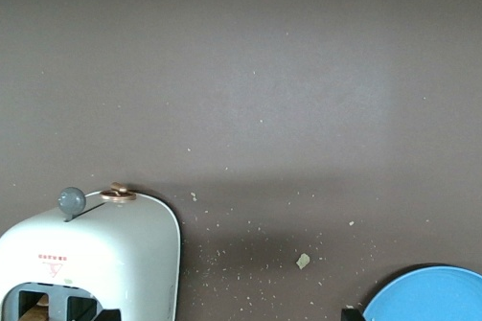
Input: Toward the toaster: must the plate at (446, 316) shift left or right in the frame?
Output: Left
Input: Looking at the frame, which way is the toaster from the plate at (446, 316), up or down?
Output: Up
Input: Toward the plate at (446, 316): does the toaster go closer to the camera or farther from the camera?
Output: Farther
